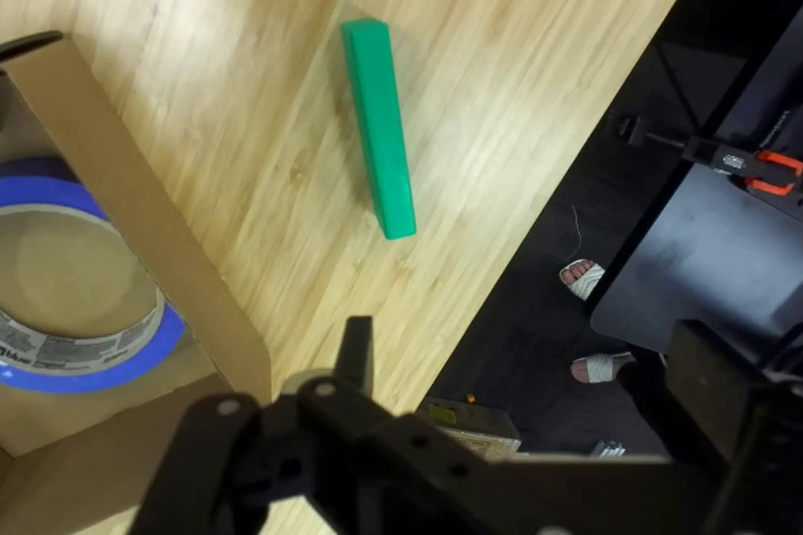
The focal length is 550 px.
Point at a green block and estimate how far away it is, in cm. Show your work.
Pixel: (380, 129)
Endpoints: (360, 132), (401, 125)
Size in pixels = sqrt((401 - 360)**2 + (132 - 125)**2) = 42 px
Actual size ~ 1.7 cm
Distance = focal length * actual size / size in pixels = 550 * 1.7 / 42 = 22.3 cm
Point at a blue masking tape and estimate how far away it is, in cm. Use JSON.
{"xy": [29, 191], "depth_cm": 20.2}
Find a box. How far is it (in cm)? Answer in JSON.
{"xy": [137, 200], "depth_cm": 20.5}
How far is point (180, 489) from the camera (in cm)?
8.6
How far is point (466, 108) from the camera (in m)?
0.26
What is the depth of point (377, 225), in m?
0.28
